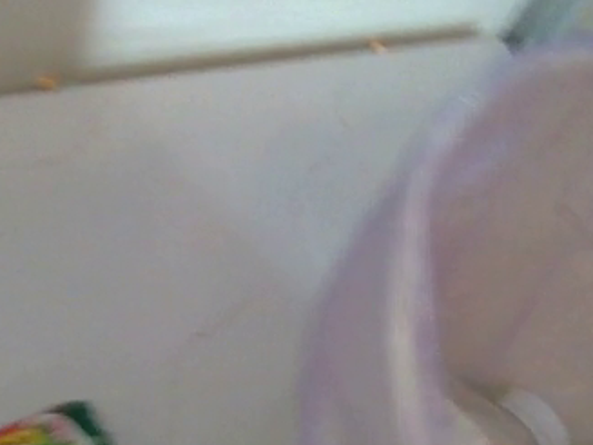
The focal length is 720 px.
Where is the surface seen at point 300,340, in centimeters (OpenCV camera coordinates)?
(0.2, 8.2, 48.9)

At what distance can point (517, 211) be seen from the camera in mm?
288

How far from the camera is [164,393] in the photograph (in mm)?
433

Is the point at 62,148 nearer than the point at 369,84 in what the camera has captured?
Yes

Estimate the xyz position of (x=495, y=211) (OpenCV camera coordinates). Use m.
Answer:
(0.076, -0.004, 0.283)

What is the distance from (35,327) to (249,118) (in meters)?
0.26

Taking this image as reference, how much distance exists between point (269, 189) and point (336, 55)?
193mm

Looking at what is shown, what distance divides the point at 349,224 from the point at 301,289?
3.08 inches

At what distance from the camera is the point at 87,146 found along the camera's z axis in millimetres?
528

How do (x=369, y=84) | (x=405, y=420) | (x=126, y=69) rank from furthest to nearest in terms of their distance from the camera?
1. (x=369, y=84)
2. (x=126, y=69)
3. (x=405, y=420)

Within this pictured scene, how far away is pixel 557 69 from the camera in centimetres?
24.4

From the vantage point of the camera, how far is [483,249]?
297 millimetres

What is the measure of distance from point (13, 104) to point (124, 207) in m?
0.12

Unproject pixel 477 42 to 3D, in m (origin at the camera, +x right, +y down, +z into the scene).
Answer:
(0.185, -0.184, 0.774)

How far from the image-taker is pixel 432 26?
76.4 centimetres

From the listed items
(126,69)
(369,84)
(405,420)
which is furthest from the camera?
(369,84)

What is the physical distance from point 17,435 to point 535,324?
0.841 feet

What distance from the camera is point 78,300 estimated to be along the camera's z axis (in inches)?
17.76

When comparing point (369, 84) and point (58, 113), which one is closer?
point (58, 113)

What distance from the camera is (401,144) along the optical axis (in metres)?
0.64

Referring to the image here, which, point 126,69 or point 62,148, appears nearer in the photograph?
point 62,148

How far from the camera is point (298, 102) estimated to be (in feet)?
2.07

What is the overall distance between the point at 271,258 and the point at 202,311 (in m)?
0.07
